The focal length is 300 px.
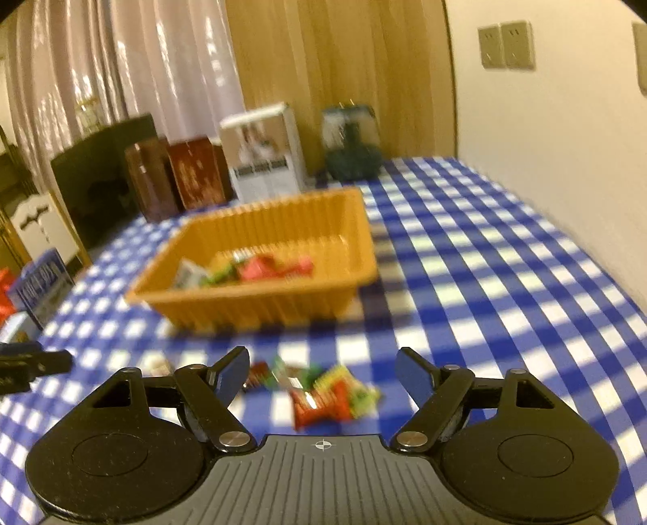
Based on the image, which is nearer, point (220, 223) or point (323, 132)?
point (220, 223)

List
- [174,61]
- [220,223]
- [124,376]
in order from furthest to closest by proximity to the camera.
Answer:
[174,61] > [220,223] > [124,376]

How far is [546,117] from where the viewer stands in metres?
0.33

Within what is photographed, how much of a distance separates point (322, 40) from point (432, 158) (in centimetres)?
40.2

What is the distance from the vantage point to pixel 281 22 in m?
0.49

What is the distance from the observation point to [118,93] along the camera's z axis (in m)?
1.12

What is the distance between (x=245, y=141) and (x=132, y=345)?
41.7 cm

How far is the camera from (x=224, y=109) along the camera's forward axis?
52.10 inches

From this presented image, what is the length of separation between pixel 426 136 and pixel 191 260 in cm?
61.3

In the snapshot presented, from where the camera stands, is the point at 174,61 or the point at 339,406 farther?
the point at 174,61

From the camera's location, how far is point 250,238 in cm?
44.6

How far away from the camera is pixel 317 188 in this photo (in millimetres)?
621

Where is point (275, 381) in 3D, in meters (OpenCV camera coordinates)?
(-0.040, 0.086, 0.241)

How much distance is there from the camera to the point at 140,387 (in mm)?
70

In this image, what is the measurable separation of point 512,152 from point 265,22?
59.0cm

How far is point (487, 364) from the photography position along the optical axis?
0.743 ft

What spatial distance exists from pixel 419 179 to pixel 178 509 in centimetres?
65.2

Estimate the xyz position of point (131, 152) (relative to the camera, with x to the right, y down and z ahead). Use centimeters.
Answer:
(-42.9, -28.4, 53.5)

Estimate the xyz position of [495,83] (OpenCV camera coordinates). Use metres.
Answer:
(0.337, -0.382, 0.426)

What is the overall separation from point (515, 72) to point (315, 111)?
446 millimetres

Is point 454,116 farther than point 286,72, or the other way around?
point 454,116

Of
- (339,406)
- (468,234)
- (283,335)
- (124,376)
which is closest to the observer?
(124,376)

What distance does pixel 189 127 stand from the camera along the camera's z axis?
1.35 meters
